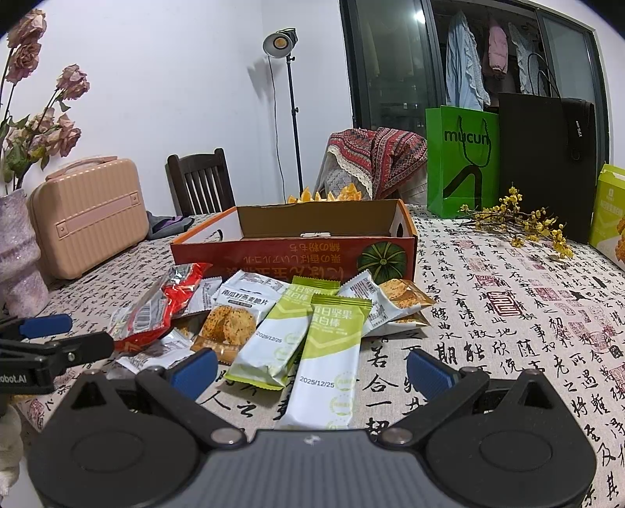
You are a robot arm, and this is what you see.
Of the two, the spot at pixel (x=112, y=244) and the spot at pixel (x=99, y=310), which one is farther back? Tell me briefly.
The spot at pixel (x=112, y=244) is farther.
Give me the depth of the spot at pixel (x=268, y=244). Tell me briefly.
Estimated at 13.5 in.
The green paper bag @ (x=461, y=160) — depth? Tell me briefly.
It's roughly 22.2 in from the lens.
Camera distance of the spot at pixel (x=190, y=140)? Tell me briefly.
The camera is 42.4 in from the spot at pixel (x=190, y=140).
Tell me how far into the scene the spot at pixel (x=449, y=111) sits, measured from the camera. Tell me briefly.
Estimated at 20.3 in.
